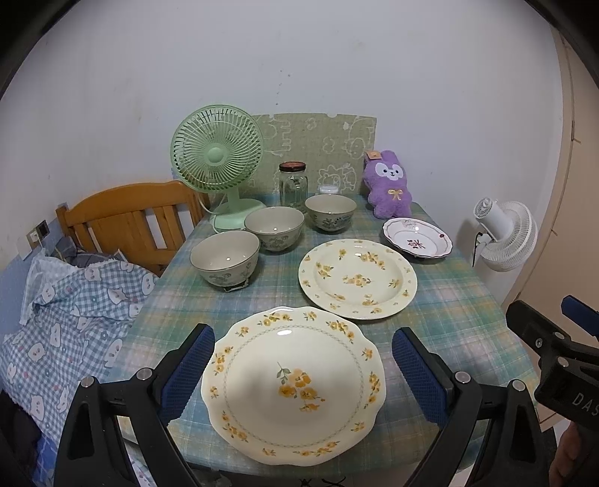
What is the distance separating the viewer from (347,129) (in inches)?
23.71

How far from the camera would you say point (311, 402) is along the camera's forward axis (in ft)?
0.76

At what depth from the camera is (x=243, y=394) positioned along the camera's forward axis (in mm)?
235

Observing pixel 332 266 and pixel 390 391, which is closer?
pixel 390 391

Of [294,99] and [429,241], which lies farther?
[294,99]

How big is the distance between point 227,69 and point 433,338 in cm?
82.2

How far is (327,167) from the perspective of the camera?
67.8 centimetres

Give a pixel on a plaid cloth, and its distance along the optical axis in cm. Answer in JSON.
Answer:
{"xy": [449, 300], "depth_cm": 35.6}

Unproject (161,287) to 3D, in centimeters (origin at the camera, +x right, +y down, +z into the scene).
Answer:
(-28.2, 5.3, 39.8)

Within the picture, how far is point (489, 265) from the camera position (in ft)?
2.11

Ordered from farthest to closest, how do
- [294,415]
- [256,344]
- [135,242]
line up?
[135,242]
[256,344]
[294,415]

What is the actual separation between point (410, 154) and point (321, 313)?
0.63 metres

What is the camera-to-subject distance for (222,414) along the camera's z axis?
20.0cm

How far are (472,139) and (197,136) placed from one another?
0.87m

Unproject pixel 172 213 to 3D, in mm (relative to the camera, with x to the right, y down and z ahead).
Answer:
(-471, -174, 728)

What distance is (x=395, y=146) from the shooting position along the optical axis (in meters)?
0.63

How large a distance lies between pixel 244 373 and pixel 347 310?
6.42 inches

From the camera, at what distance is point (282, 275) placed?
1.404ft
